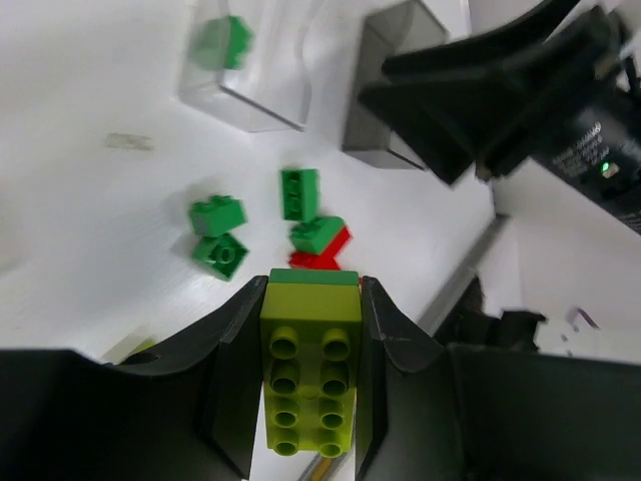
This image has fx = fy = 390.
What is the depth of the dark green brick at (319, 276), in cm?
13.4
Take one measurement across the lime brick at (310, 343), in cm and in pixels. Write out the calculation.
Actual size ≈ 6.8 cm
Edges: (310, 271), (310, 451)
Apparent size = 451 − 271 = 180 px
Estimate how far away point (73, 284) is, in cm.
25.6
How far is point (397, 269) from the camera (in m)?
0.533
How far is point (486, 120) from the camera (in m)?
0.214
